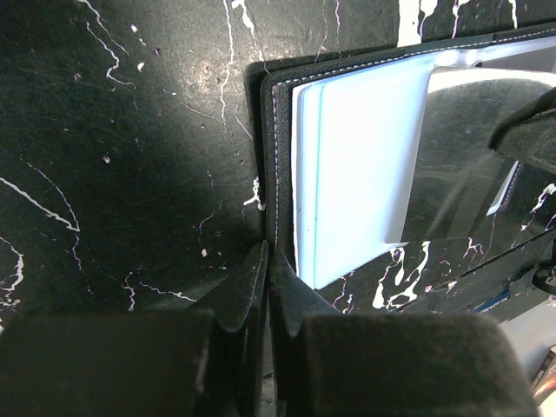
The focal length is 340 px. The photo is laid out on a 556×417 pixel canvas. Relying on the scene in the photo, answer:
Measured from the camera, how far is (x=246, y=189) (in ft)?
0.424

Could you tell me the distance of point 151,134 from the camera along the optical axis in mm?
104

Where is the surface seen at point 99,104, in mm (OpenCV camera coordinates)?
(-48, -29, 93)

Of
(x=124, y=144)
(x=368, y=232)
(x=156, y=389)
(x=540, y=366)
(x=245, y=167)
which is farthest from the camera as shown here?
(x=540, y=366)

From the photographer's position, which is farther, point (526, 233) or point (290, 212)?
point (526, 233)

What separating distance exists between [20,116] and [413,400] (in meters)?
0.105

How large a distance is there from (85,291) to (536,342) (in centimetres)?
59.1

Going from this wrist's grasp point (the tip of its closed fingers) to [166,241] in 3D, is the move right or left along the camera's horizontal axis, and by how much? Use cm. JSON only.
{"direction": "left", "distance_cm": 3.7}

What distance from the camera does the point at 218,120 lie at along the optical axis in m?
0.110

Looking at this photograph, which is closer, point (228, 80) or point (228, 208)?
point (228, 80)

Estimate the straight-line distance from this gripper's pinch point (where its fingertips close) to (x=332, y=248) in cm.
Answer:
2.8

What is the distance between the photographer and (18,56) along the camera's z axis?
0.081 metres

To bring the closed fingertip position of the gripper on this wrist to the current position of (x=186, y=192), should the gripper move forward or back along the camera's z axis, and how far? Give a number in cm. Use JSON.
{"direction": "back", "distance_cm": 3.0}

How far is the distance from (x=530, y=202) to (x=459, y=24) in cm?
16.6

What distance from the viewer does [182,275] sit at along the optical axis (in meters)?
0.139

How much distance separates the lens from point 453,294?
10.50 inches

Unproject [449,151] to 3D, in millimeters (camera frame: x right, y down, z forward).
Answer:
(80, -27, 152)

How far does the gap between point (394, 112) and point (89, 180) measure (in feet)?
0.352

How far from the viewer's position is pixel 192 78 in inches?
3.93

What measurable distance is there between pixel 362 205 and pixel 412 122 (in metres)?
0.038

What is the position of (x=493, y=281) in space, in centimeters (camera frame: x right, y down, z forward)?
(18.9, 6.0, 28.7)

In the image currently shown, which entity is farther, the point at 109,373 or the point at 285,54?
the point at 285,54

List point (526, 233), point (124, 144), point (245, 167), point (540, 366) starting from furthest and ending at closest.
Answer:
1. point (540, 366)
2. point (526, 233)
3. point (245, 167)
4. point (124, 144)

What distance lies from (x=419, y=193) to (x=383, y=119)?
51 millimetres

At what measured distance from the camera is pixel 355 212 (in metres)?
0.144

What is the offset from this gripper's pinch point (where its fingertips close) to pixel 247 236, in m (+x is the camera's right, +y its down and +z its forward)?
(-0.008, -0.008, -0.007)

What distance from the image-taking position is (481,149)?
0.160 metres
